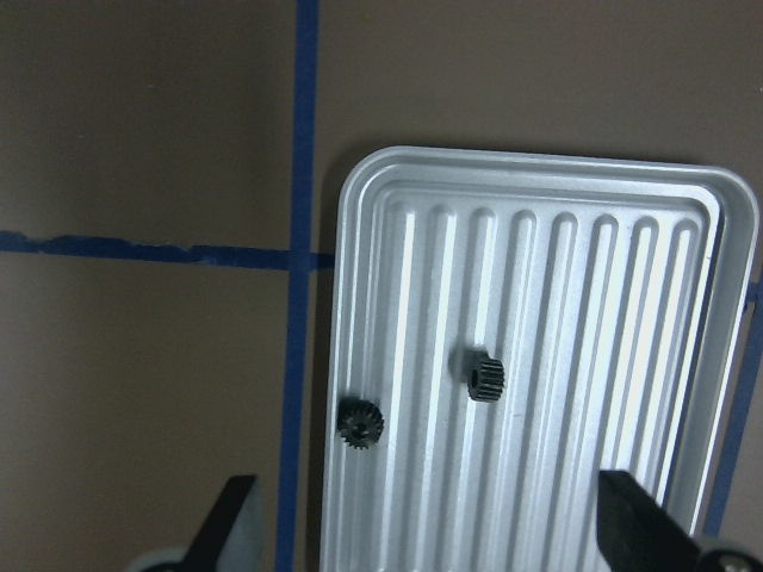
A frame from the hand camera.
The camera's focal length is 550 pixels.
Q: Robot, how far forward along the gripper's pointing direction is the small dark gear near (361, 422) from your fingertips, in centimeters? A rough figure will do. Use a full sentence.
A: Along the gripper's pointing direction, the small dark gear near (361, 422) lies ahead of the fingertips by 12 centimetres.
